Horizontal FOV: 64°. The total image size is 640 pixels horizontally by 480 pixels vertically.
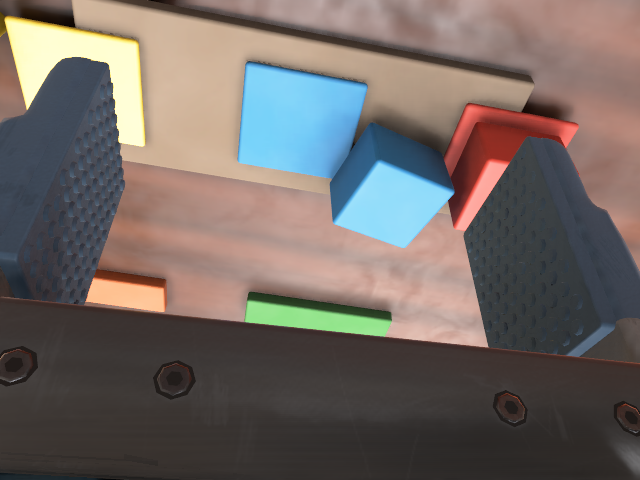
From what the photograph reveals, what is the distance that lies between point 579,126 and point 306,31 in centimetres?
15.3

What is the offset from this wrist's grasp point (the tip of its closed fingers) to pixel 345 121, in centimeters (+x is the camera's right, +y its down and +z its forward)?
(1.4, -4.1, 13.4)

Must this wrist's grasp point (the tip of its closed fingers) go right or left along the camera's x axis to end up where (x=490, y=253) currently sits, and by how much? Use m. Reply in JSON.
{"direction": "right", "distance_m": 0.045}

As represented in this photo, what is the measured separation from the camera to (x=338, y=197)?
270 mm

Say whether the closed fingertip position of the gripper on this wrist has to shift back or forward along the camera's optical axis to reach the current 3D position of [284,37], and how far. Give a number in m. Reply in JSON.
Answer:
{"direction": "forward", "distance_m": 0.109}

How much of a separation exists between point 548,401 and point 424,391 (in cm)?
1.8

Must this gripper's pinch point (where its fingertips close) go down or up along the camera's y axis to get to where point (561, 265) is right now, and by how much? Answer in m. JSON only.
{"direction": "down", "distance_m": 0.025}

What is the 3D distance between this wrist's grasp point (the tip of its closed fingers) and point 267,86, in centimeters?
13.6

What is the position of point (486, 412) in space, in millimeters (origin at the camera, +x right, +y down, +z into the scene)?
(22, 22, 67)

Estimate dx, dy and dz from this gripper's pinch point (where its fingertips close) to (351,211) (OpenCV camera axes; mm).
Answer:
(17, 5, 132)

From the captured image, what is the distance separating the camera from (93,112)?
0.327ft

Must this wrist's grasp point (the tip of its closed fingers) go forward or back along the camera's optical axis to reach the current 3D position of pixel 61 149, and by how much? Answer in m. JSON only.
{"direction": "back", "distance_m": 0.040}

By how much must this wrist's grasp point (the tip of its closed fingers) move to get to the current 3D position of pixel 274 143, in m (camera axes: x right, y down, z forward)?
(-0.023, -0.032, 0.145)

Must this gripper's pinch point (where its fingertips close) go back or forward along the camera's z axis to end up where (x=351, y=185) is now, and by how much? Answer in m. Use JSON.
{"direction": "forward", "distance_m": 0.129}

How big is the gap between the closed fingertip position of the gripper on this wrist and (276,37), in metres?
0.133

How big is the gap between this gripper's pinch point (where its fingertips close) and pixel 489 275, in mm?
53

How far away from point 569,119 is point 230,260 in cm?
22.8

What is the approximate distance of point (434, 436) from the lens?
0.208 ft

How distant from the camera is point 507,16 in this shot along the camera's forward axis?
0.779 feet

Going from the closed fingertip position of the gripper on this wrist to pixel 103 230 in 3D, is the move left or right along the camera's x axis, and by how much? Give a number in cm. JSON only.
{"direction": "left", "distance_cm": 4.9}
